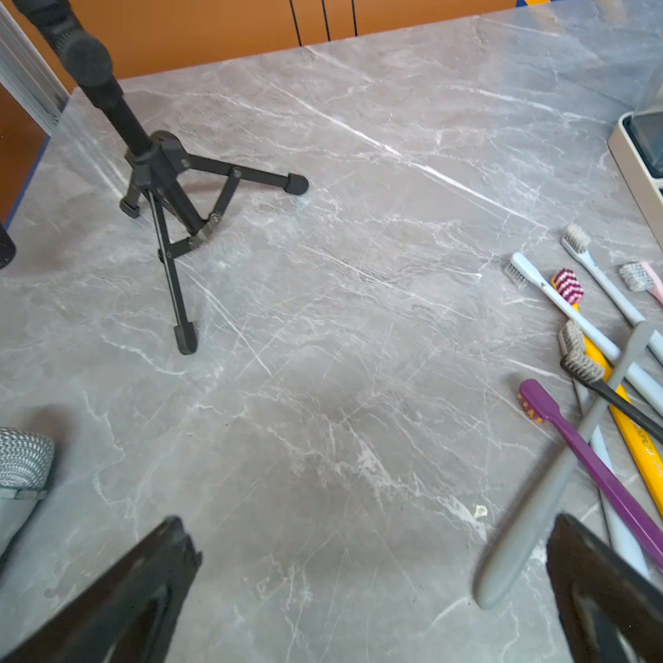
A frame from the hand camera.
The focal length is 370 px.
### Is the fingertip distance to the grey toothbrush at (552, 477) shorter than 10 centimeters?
nope

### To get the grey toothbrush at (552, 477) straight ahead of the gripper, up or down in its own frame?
down

